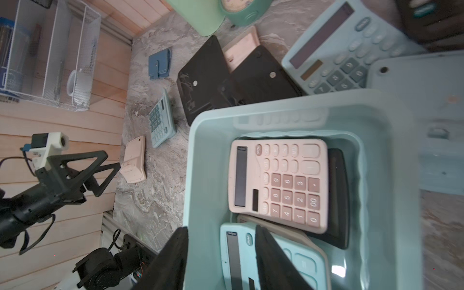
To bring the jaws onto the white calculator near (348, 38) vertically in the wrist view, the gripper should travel 109 mm up.
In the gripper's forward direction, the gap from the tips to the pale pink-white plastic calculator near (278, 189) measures 131 mm.
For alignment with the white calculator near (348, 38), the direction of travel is right.
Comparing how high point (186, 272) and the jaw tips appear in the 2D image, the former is lower.
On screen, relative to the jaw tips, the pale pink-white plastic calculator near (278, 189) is higher.
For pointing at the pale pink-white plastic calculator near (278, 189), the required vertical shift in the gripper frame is down.
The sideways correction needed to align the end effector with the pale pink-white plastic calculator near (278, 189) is 83 mm to the right.
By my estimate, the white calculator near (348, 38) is 234 mm from the camera.
